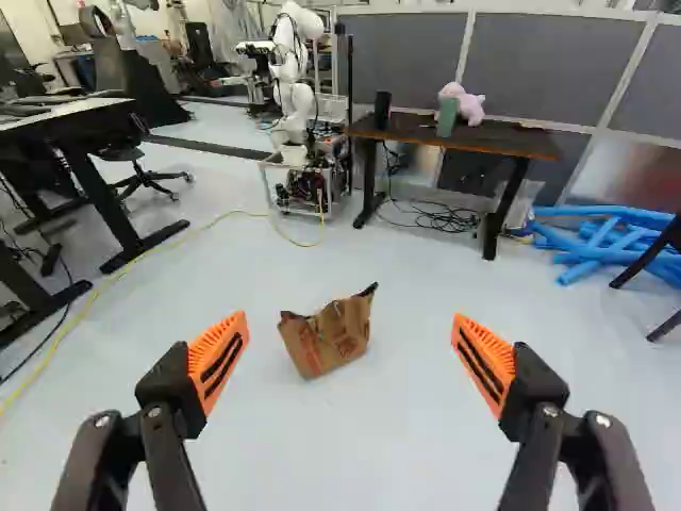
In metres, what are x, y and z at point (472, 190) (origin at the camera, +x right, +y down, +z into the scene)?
(0.912, -0.551, 1.889)

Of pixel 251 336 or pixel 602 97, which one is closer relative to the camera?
pixel 251 336

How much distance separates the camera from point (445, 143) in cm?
126.0

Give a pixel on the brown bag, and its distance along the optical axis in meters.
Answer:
[327, 332], 0.901 meters

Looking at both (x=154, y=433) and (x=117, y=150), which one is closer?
(x=154, y=433)

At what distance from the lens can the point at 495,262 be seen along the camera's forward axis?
4.930 ft

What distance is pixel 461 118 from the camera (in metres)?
1.500

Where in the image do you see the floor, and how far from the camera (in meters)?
(410,447), 0.819 meters

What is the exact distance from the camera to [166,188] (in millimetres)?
2056

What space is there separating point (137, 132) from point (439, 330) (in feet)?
7.385

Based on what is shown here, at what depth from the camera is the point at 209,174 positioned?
249.3 centimetres

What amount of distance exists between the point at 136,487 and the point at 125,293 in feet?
3.101

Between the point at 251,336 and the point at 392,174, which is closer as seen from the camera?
the point at 251,336

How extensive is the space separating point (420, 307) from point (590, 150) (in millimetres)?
1482

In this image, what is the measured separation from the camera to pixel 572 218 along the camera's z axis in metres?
1.735

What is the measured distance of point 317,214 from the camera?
5.759ft

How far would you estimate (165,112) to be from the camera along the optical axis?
377.4 cm

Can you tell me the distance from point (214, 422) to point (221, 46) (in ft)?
25.956

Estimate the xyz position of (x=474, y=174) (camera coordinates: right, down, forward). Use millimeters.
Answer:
(821, -598, 1686)
